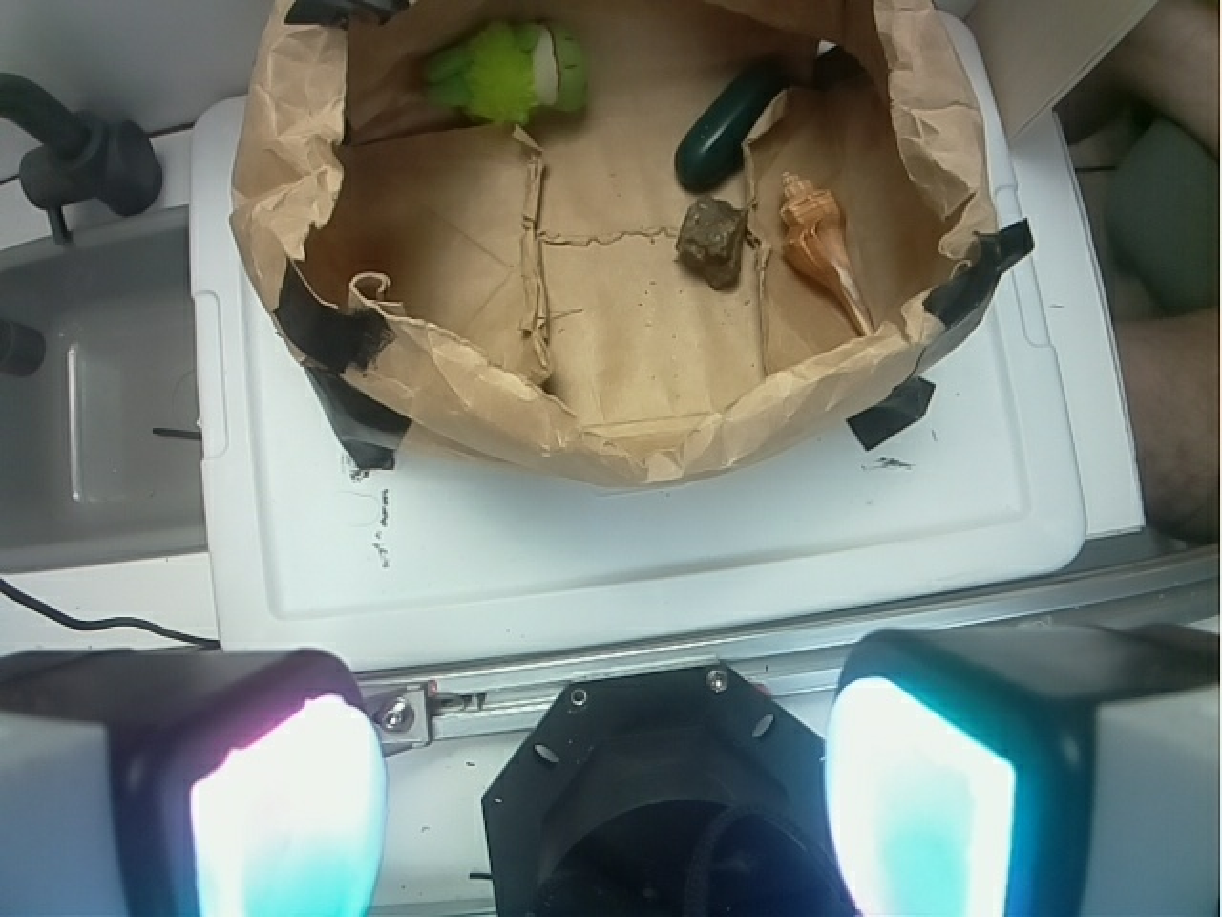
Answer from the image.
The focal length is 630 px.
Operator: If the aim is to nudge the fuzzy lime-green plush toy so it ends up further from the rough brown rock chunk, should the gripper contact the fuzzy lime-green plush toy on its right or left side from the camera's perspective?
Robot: Right.
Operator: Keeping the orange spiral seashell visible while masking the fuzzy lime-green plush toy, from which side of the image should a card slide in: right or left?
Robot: Left.
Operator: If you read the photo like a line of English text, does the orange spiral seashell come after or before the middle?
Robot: After.
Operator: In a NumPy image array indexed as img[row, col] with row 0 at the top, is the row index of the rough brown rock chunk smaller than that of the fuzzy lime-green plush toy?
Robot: No.
